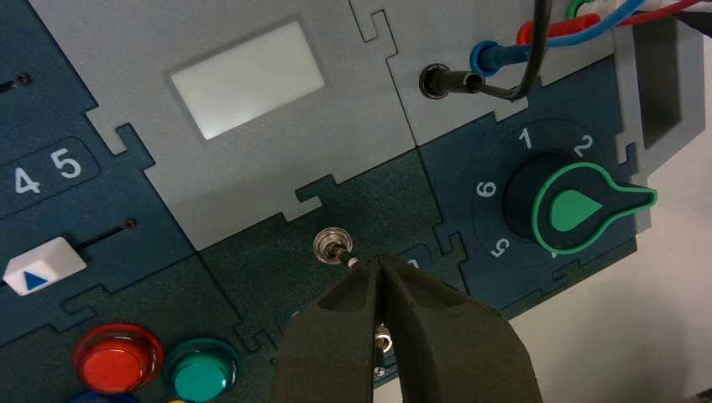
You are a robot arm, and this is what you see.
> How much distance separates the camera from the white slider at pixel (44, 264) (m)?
Roughly 0.119 metres.
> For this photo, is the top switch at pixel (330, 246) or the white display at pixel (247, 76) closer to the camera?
The white display is closest.
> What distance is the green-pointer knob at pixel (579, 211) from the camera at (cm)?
I'd say 15.6 centimetres.
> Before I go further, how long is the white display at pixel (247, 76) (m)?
About 0.049 metres, I think.
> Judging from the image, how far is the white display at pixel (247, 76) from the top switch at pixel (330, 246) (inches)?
~2.9 inches
